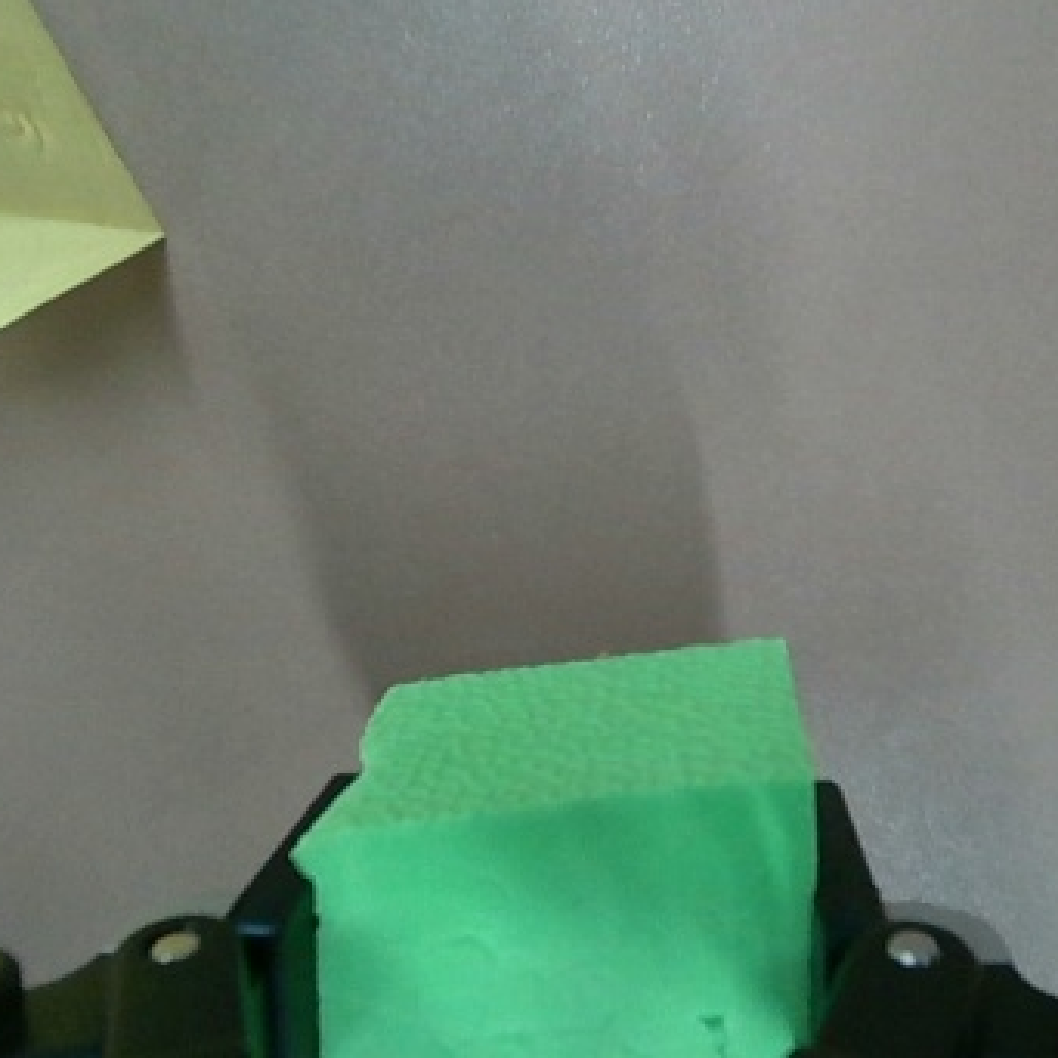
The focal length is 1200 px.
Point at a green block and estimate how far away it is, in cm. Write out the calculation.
Position in the image: (561, 870)
Opposite edges: (319, 943), (811, 891)
Span in the image = sqrt((811 - 319)**2 + (943 - 891)**2) = 495 px
Real span ~ 5.2 cm
Distance from the camera = focal length * real span / span in the image = 1200 * 5.2 / 495 = 12.6 cm
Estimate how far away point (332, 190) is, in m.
0.216
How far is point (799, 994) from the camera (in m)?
0.126
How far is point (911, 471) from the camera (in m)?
0.223
